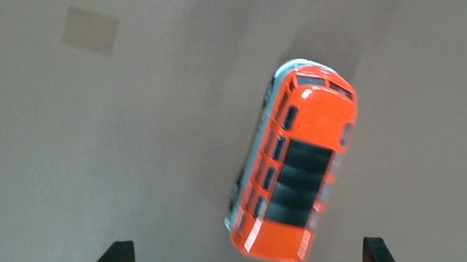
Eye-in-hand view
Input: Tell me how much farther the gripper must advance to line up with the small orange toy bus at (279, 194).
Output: 5.7 cm
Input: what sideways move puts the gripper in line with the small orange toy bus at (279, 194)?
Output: right: 1.3 cm
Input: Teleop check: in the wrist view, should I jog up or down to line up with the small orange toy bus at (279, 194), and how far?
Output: up: 0.4 cm
